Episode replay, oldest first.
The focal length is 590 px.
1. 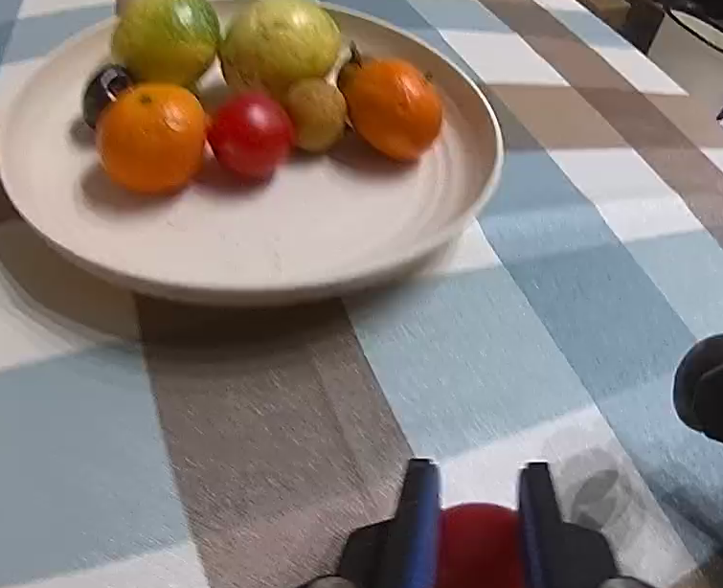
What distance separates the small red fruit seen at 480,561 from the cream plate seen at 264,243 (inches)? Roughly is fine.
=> 5 inches
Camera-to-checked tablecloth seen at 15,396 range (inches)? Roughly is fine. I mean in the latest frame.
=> 6 inches
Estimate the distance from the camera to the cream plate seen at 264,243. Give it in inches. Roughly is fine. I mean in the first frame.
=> 8 inches
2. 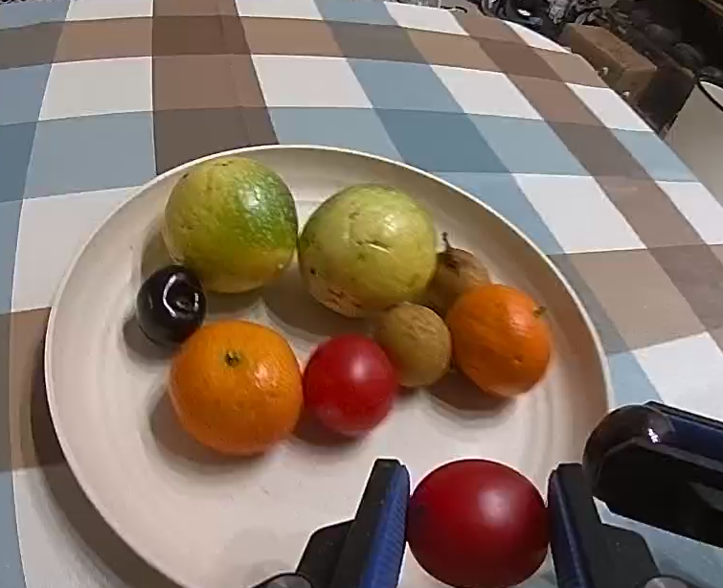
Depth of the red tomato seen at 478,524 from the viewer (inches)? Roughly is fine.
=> 4 inches
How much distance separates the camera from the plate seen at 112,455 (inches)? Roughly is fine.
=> 7 inches
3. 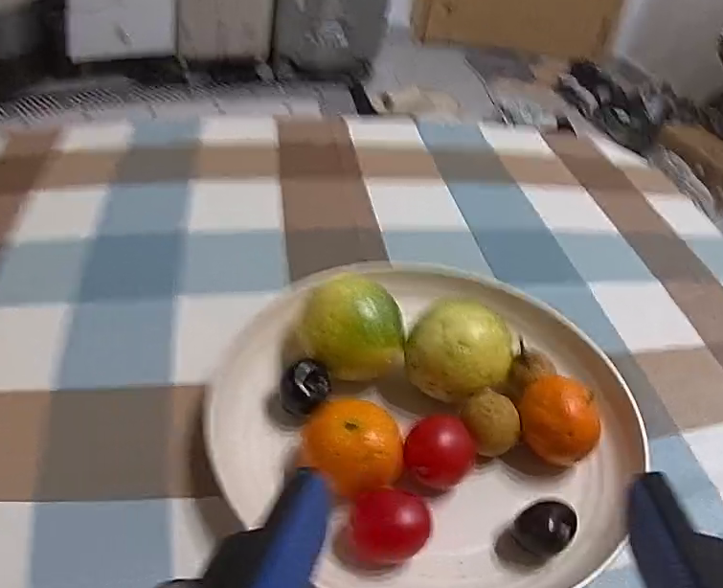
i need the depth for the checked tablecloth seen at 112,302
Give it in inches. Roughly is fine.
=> 13 inches
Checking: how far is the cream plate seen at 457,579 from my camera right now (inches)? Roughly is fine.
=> 9 inches
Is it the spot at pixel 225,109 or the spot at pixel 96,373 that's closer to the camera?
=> the spot at pixel 96,373
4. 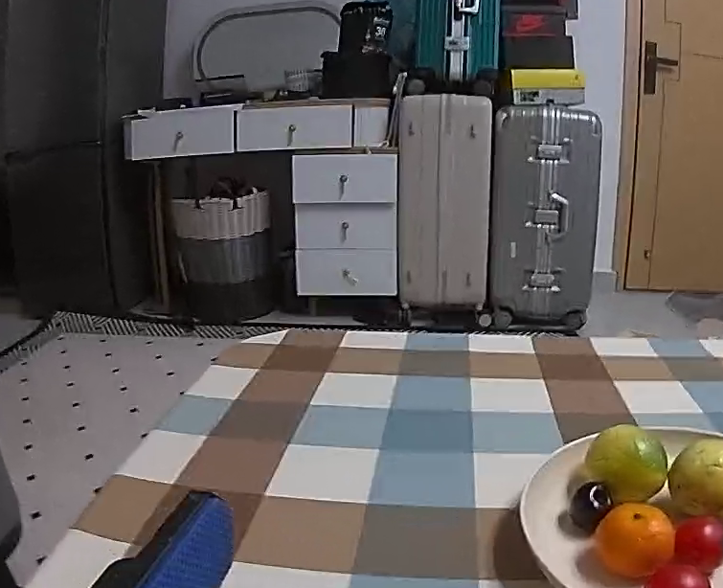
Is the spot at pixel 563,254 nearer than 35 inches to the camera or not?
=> nope
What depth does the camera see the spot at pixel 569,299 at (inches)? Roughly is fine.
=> 78 inches
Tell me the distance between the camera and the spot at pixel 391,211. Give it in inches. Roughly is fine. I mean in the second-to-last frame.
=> 17 inches
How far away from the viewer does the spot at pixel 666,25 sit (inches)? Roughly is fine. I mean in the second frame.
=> 59 inches
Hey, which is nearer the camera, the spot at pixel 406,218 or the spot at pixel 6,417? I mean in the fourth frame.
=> the spot at pixel 6,417
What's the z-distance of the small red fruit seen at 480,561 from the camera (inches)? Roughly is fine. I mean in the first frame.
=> 5 inches
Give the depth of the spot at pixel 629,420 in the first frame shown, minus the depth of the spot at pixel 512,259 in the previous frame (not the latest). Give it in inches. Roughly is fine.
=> -9 inches
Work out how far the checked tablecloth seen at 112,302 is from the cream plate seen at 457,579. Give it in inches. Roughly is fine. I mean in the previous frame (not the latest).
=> 10 inches
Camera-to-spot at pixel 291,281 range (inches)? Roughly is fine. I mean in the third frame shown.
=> 14 inches
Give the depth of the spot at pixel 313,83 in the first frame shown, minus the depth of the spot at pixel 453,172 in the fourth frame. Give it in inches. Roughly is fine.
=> -68 inches
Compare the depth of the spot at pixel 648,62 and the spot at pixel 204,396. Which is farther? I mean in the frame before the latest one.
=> the spot at pixel 648,62
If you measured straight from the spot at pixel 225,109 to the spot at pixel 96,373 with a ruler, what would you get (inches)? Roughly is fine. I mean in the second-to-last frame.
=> 60 inches
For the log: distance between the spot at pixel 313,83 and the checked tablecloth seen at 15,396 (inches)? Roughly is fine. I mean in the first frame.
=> 6 inches
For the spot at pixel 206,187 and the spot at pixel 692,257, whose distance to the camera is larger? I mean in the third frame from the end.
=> the spot at pixel 692,257
